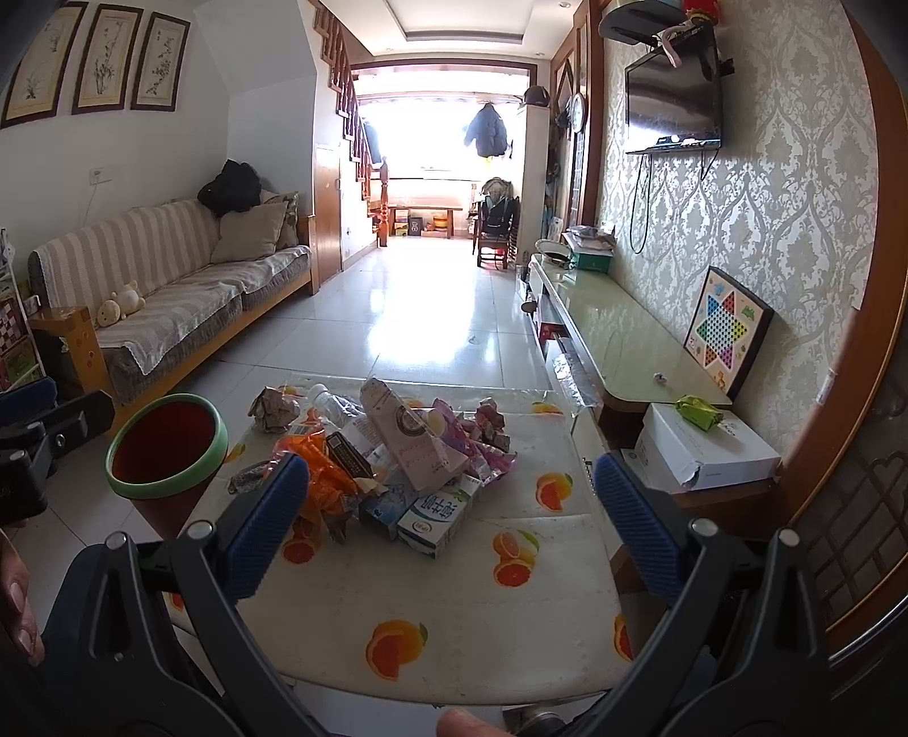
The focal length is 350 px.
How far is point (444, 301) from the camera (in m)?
2.357
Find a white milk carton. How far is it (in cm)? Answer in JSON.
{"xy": [437, 513], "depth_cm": 35.4}
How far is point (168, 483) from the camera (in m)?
0.322
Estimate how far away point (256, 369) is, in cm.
144.2
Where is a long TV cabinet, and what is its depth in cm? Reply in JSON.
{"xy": [613, 335], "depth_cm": 101.2}
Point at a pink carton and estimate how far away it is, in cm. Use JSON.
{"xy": [411, 439], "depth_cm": 38.9}
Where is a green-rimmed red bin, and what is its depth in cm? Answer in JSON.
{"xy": [168, 445], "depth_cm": 48.1}
